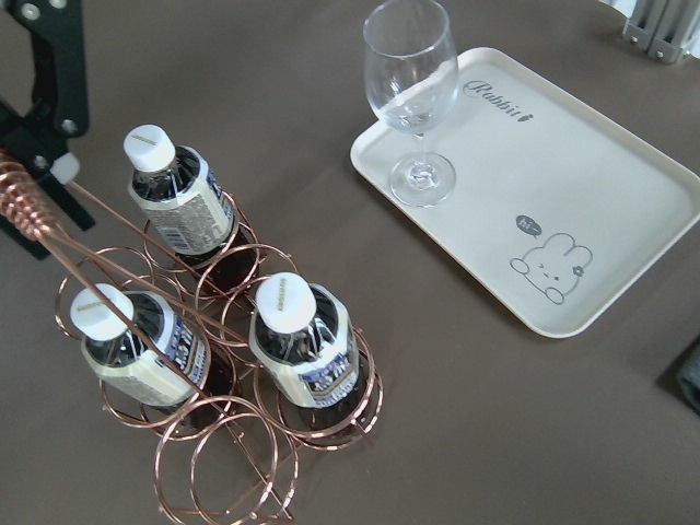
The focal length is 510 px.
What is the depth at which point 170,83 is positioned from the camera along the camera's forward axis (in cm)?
68.1

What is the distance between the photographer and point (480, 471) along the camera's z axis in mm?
416

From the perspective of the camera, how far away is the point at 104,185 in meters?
0.626

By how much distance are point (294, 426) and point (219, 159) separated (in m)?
0.330

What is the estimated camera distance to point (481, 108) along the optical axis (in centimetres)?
56.6

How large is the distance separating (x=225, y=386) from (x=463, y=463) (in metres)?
0.208

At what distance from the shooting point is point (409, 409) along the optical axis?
0.447m

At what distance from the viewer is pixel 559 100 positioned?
547 millimetres

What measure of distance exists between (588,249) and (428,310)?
0.161m

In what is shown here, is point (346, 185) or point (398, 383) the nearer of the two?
point (398, 383)

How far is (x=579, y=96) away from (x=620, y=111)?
0.045m

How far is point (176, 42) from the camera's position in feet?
2.343

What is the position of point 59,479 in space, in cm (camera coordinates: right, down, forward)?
(-27.8, 20.9, 48.0)

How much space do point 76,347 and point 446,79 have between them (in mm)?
458

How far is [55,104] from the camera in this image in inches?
7.91

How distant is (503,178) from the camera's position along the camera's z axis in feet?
1.718

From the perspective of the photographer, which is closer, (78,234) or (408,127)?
(408,127)

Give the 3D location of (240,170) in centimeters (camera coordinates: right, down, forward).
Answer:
(-13.1, -10.7, 59.6)

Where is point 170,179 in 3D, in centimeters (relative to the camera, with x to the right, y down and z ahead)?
(-13.1, -5.9, 36.7)

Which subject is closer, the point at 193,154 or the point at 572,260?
the point at 193,154

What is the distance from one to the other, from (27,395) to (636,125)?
2.261 ft

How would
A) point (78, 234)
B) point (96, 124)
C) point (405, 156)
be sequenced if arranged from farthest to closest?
1. point (96, 124)
2. point (78, 234)
3. point (405, 156)

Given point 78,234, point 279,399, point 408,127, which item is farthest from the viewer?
point 78,234
